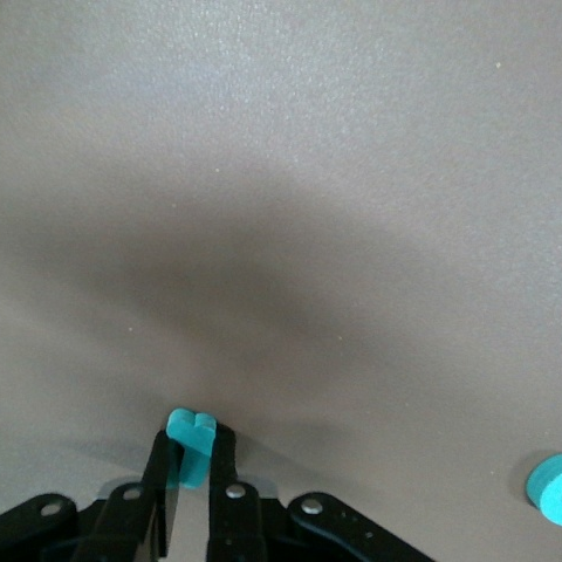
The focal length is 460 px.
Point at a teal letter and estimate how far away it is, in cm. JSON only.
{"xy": [190, 436], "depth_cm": 14.8}
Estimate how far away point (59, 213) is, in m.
0.133
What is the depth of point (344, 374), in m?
0.147
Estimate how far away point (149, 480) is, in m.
0.127
